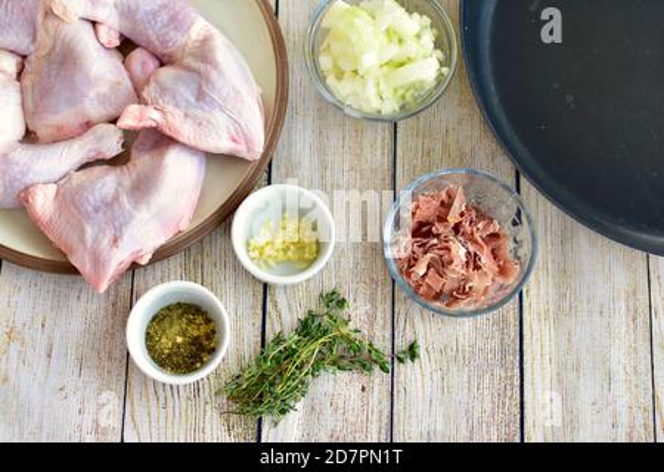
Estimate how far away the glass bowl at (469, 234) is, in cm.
77.0
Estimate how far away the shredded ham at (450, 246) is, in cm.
75.6
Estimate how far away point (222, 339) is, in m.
0.740
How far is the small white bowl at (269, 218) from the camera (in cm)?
76.1
